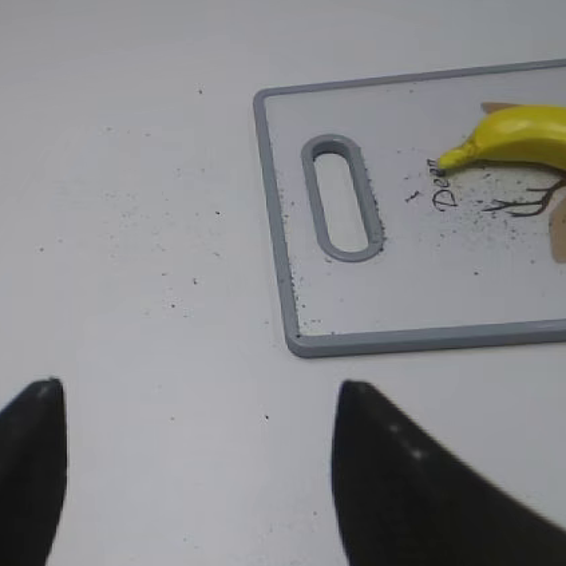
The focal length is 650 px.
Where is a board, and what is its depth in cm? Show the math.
Position in the image: (383, 316)
Opposite edges: (270, 222), (559, 200)
Apparent size = √((559 - 270)² + (222 - 200)²) = 290 px
Physical size ≈ 17.8 cm
Distance from the camera = focal length · physical size / apparent size = 650 · 17.8 / 290 = 39.9 cm
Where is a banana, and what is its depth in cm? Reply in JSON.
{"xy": [538, 135], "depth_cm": 41.0}
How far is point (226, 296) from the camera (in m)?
0.394
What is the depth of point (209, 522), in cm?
31.6
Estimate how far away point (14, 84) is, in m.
0.540
